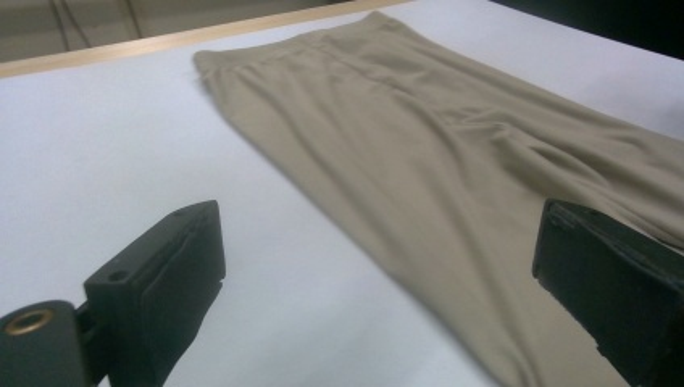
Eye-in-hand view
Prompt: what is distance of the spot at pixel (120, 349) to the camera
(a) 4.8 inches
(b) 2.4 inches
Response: b

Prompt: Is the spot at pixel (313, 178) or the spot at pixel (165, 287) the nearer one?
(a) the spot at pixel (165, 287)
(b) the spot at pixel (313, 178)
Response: a

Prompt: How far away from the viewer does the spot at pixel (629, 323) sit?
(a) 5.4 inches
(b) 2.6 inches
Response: b

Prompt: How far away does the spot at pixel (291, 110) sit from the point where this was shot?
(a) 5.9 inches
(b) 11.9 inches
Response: b

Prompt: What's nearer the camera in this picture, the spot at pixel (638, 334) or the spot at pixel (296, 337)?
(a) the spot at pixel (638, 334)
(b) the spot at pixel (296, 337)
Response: a

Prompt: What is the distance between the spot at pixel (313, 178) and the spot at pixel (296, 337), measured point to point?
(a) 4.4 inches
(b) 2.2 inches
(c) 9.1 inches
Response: a

